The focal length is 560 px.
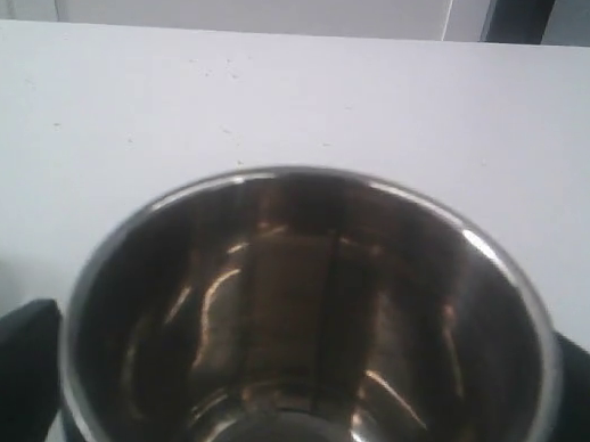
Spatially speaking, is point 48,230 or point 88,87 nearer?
point 48,230

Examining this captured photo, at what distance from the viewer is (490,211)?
0.229 m

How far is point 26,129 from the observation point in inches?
10.32

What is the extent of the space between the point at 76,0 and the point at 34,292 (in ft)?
2.131

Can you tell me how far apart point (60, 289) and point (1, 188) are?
6.8cm

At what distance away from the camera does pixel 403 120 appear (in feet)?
0.939

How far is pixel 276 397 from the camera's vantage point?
5.72 inches

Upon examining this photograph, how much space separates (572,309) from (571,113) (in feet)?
0.495

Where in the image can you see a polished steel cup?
(301, 327)

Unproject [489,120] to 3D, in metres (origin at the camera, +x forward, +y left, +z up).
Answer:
(0.290, -0.100, 0.052)

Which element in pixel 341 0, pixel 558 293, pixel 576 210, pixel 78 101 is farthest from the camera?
pixel 341 0

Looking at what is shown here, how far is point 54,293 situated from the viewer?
0.183 meters

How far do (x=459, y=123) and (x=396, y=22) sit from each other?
48.6cm

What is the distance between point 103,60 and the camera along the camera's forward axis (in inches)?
12.81

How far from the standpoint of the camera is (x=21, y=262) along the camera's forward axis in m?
0.192

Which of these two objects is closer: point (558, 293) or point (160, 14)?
point (558, 293)

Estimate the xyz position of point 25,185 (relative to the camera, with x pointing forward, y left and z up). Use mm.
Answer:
(228, 109, 15)

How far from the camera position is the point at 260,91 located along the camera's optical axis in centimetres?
30.4
